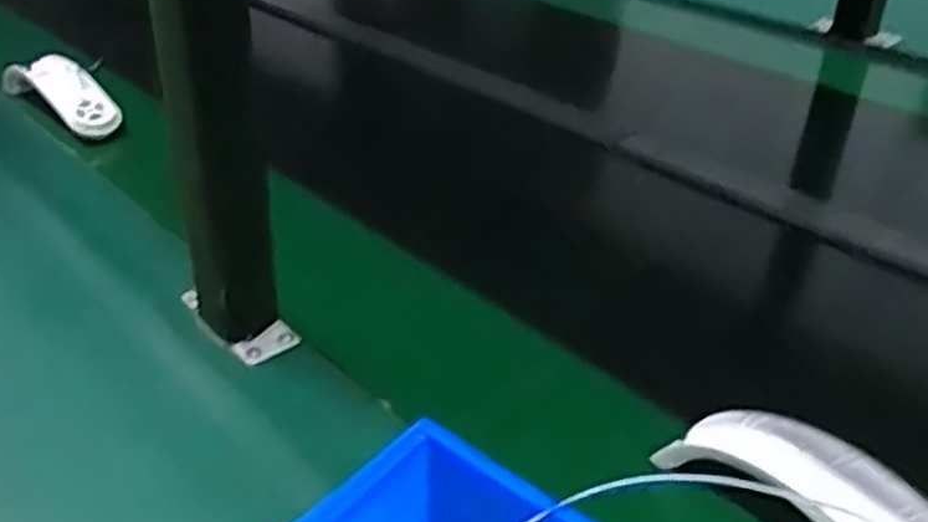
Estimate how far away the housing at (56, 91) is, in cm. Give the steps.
Edges: (8, 65), (117, 131)
Physical size ≈ 13.9 cm
Apparent size = sqrt((117 - 8)^2 + (131 - 65)^2) = 127 px
Focal length ≈ 890 px
Depth = focal length * physical size / apparent size = 890 * 13.9 / 127 = 97.4 cm
